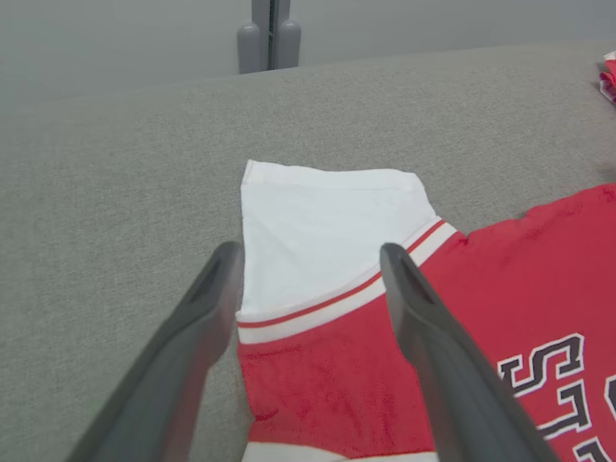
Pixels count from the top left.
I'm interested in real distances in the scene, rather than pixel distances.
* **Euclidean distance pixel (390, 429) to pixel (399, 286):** 0.142 metres
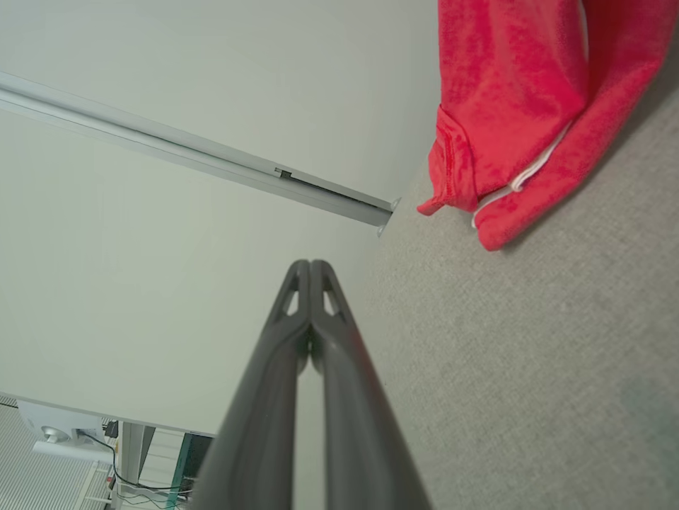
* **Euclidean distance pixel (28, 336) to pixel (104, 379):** 0.252 metres
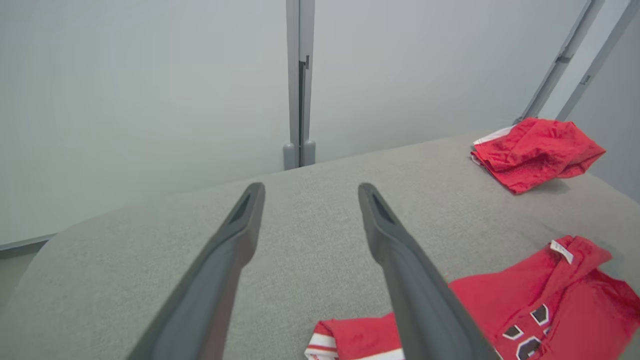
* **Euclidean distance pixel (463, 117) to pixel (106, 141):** 1.198 metres
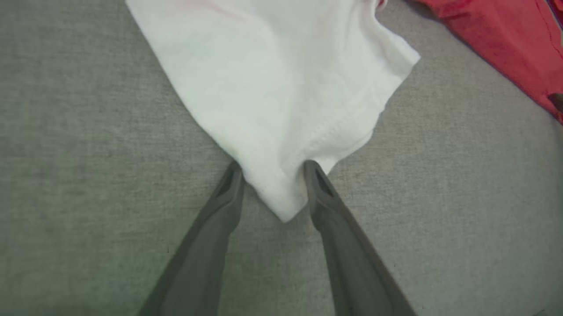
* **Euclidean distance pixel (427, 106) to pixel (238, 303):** 0.148 metres
